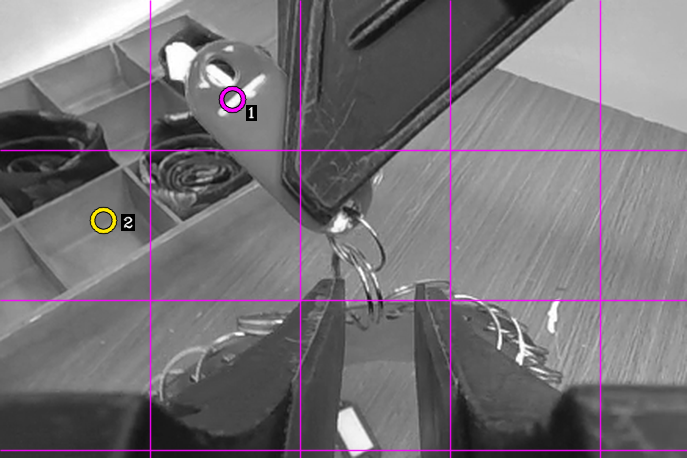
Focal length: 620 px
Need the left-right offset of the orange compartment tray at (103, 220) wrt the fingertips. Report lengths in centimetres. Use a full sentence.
The sideways correction needed to align the end effector with the orange compartment tray at (103, 220) is 22.2 centimetres left.
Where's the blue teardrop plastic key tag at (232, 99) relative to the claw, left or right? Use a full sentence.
To line up with the blue teardrop plastic key tag at (232, 99), the gripper must shift left.
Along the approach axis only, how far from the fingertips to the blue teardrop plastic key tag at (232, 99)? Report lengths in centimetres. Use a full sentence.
The approach depth from the fingertips to the blue teardrop plastic key tag at (232, 99) is about 1.6 centimetres.
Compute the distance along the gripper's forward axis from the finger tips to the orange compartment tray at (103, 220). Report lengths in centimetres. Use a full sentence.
Projected onto the approach axis, the distance from the fingertips to the orange compartment tray at (103, 220) comes to 22.7 centimetres.
